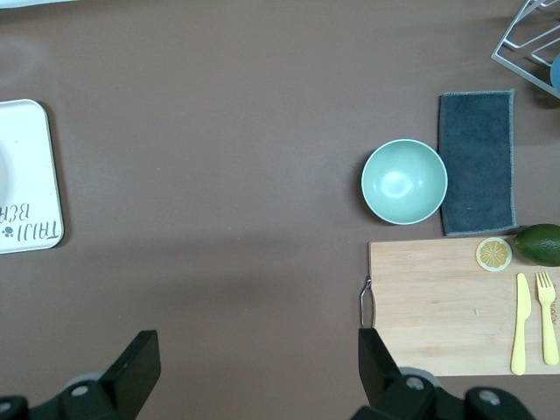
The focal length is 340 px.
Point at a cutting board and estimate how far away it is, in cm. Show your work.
Location: (446, 319)
Edge pixels: (464, 238), (466, 375)
Apparent span = √((466 - 464)² + (375 - 238)²) = 137 px
Physical span ≈ 23.2 cm
Distance from the camera = focal length × physical span / apparent span = 340 × 23.2 / 137 = 57.6 cm
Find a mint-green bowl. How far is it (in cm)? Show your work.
Location: (405, 174)
Edge pixels: (361, 182), (447, 182)
Apparent span = 447 - 361 = 86 px
Physical span ≈ 13.1 cm
Distance from the camera = focal length × physical span / apparent span = 340 × 13.1 / 86 = 51.8 cm
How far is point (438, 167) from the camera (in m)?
0.531
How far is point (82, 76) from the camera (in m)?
0.589
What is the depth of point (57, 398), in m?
0.101
